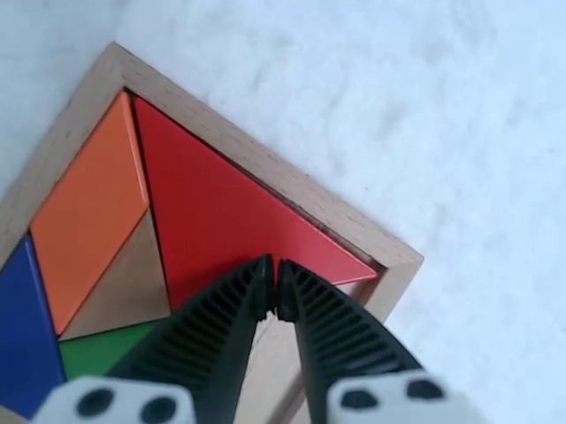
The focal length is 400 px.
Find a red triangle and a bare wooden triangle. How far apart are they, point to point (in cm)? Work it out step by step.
Red triangle: pixel (231, 221), depth: about 13.3 cm
Bare wooden triangle: pixel (123, 283), depth: about 13.0 cm
Gap in the image plane: about 4.0 cm
Depth gap = 13.3 - 13.0 = 0.3 cm
Total distance = sqrt(gap in the image plane^2 + depth gap^2) = sqrt(4.0^2 + 0.3^2) = 4.0 cm
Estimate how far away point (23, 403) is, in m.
0.127
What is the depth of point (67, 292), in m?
0.127
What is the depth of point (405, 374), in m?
0.079
